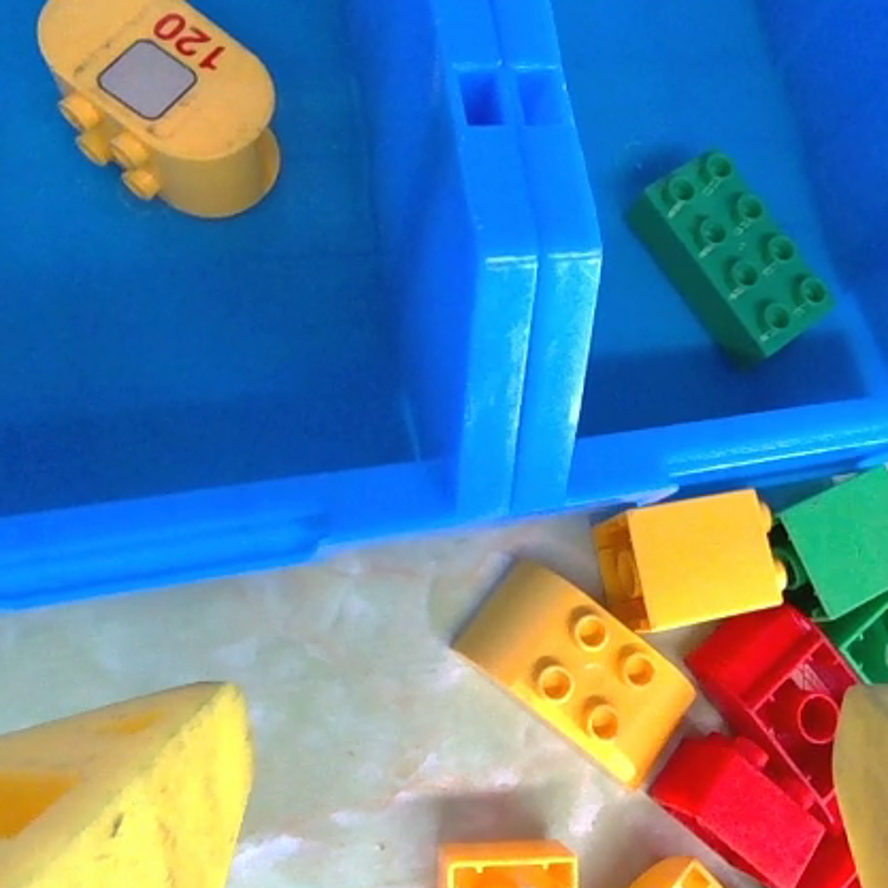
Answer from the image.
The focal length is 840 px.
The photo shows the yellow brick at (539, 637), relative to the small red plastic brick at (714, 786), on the left.
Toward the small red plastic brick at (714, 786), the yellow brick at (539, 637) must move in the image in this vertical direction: down.
